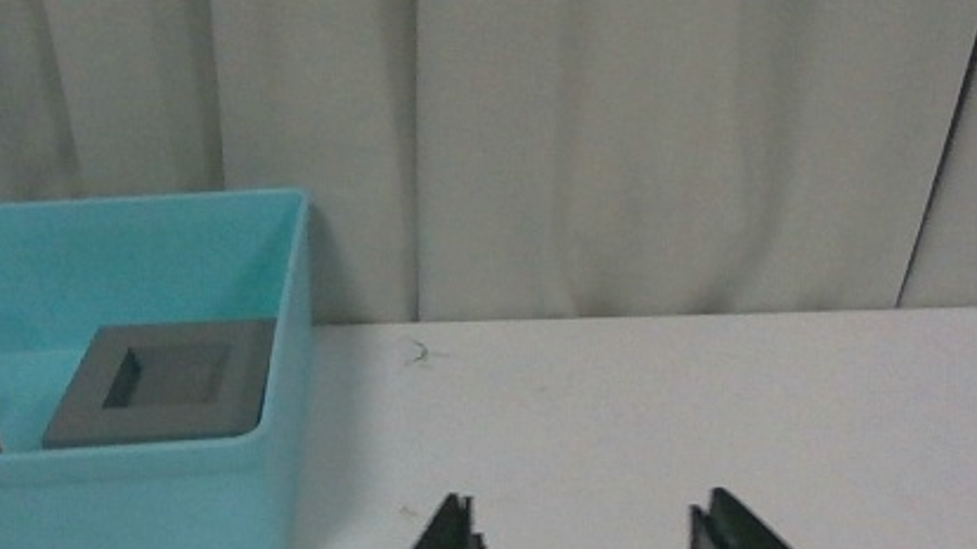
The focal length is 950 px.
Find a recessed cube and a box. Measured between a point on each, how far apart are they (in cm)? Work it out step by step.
Recessed cube: pixel (150, 382), depth ≈ 44.8 cm
Box: pixel (24, 535), depth ≈ 37.5 cm
Gap across the image ≈ 6.1 cm
Depth gap = 44.8 - 37.5 = 7.3 cm
Distance = √(gap across the image² + depth gap²) = √(6.1² + 7.3²) = 9.5 cm
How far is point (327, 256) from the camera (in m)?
0.59
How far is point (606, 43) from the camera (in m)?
0.52
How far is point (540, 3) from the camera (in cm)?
49.4
